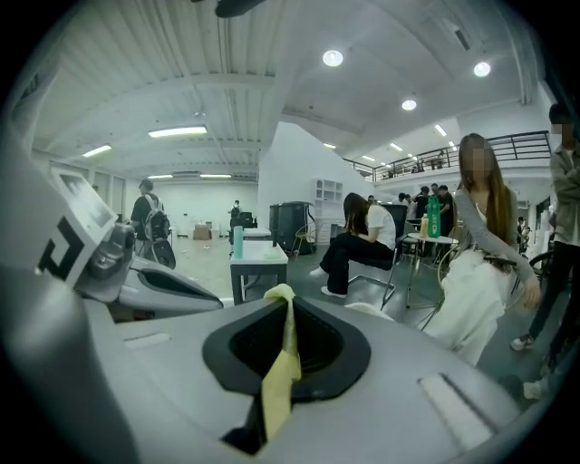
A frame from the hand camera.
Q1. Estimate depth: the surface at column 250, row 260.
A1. Close to 883mm.

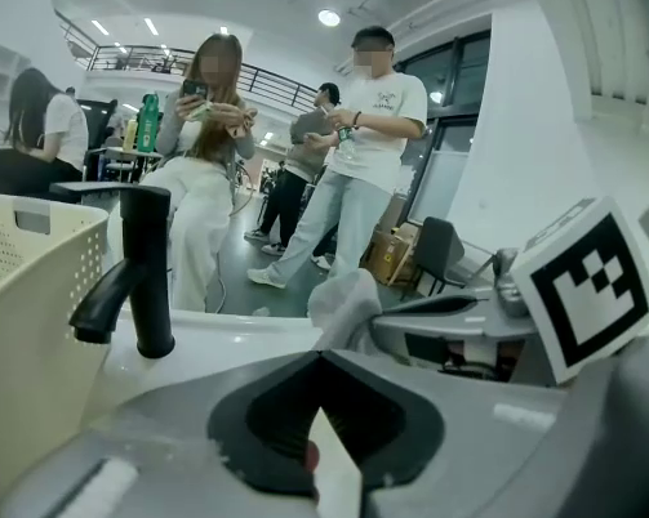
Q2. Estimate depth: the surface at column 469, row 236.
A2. Close to 1868mm.

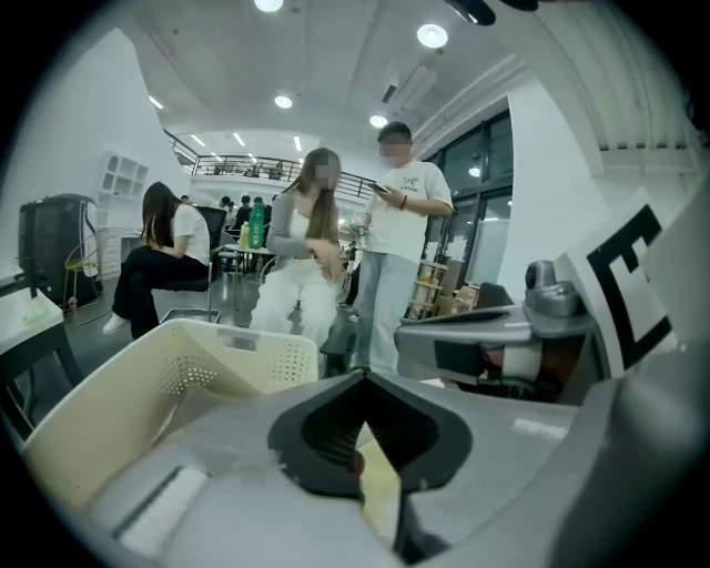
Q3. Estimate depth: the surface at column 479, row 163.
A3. Close to 2506mm.

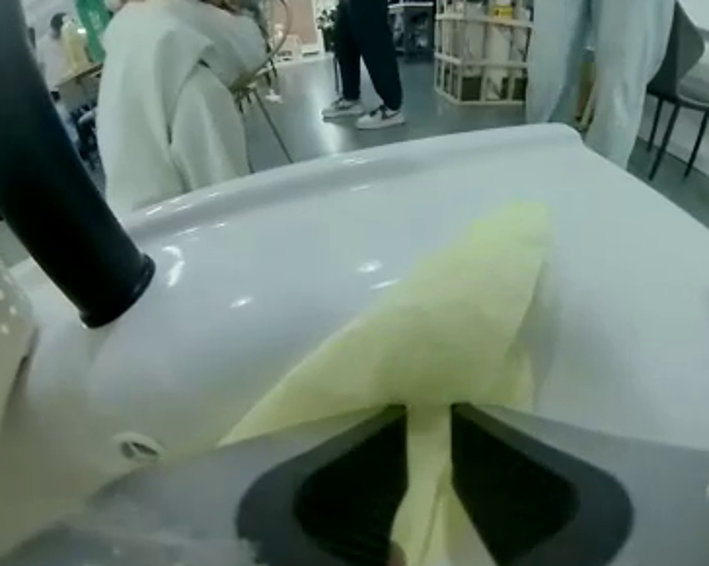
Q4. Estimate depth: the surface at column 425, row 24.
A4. Close to 2923mm.

